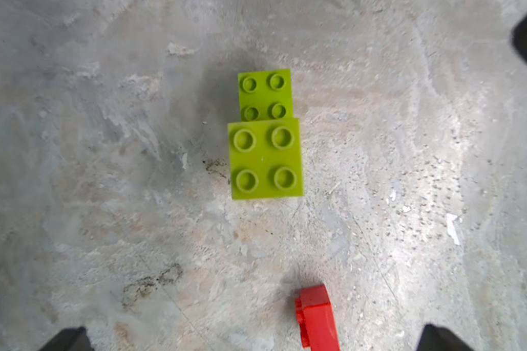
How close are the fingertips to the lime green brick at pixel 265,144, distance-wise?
That's about 8.6 cm.
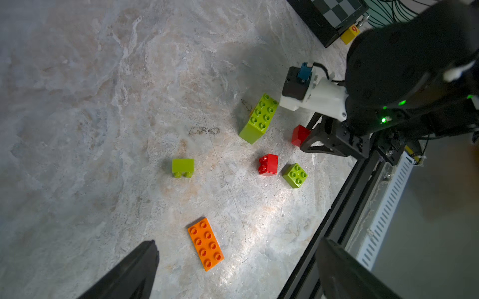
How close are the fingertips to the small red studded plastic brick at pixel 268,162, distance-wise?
That's about 20.6 cm.
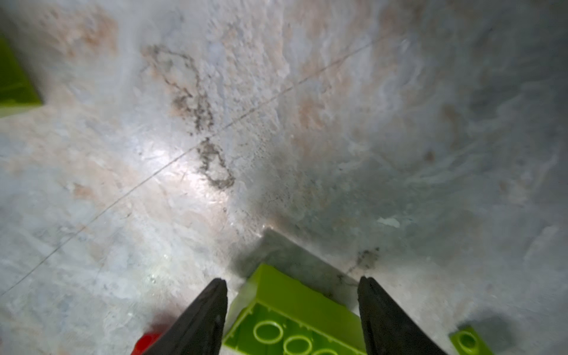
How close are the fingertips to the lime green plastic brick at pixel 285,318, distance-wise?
That's about 1.1 cm.
